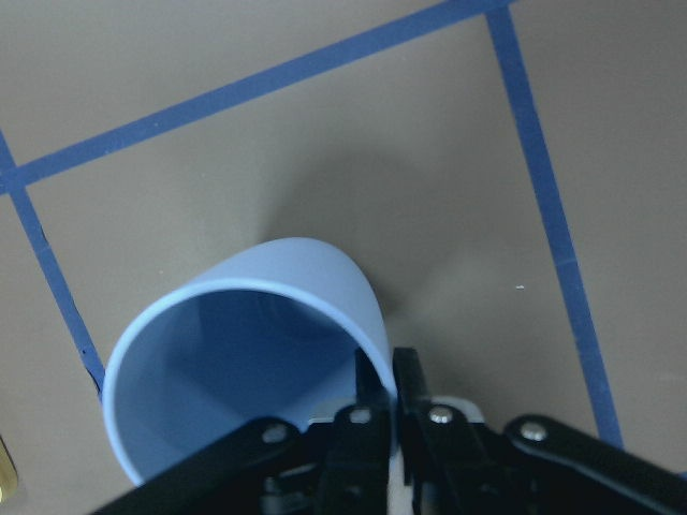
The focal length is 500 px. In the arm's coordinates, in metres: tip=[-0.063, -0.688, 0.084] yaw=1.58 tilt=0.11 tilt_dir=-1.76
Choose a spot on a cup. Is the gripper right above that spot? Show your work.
Cup: pixel (259, 338)
Where the gripper would land: (388, 377)
Error right in the picture ≈ -0.060 m
Error up in the picture ≈ -0.008 m, ignoring height (the point only appears above the landing spot because of the viewpoint)
Picture right, in the arm's axes = (cos(yaw), sin(yaw)) = (cos(1.58), sin(1.58)) = (-0.009, 1.000)
Picture up, in the arm's axes = (-sin(yaw), cos(yaw)) = (-1.000, -0.009)
Move = error right · picture right + error up · picture up = -0.060 · (-0.009, 1.000) + (-0.008) · (-1.000, -0.009) = (0.009, -0.060) m
Target = tip + move = (-0.063, -0.688) + (0.009, -0.060) = (-0.054, -0.748) m
Length of the move = √(0.009² + (-0.060)²) = 0.061 m
Lined up (within 0.02 m)? 0.061 ≥ 0.02, so no
